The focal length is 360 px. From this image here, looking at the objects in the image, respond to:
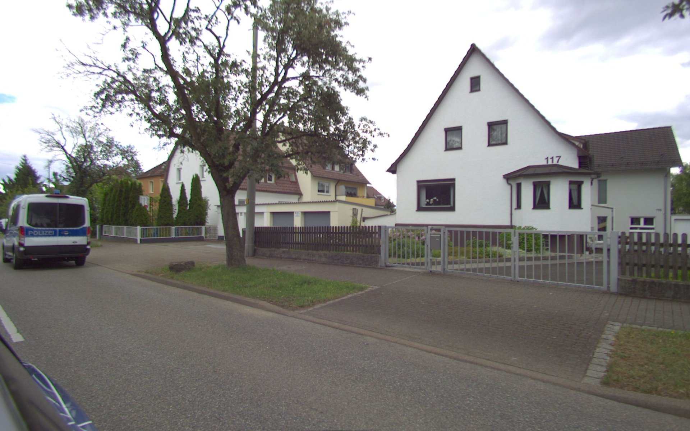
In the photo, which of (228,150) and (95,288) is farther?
(228,150)

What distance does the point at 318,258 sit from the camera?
11.9 m

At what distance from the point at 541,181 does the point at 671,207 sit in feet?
62.0

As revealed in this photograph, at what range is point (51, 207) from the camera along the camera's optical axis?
1152 centimetres

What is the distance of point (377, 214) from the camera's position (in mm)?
23029

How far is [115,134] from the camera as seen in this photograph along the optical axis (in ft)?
74.2

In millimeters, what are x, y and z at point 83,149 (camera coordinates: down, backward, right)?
(-4004, -22921, -16372)

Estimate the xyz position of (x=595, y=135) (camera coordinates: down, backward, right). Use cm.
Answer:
(-701, -3270, 2335)

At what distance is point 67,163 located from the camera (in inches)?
869

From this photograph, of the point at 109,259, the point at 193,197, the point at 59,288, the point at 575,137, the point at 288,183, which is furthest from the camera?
the point at 288,183

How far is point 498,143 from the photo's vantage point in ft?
56.8

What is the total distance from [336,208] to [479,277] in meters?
11.5

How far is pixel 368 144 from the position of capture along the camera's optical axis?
9629 mm

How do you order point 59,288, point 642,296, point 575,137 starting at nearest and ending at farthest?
point 642,296 → point 59,288 → point 575,137

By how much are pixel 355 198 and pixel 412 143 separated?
23734 mm

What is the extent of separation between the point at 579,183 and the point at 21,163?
100 metres

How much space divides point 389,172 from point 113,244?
18928 mm

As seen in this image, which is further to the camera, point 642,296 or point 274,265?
point 274,265

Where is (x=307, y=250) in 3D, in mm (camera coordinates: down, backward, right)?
(1394, -14033, -1243)

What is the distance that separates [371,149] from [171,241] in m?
20.1

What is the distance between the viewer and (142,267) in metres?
12.7

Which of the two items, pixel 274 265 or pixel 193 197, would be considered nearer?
pixel 274 265

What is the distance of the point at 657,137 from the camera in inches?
1153
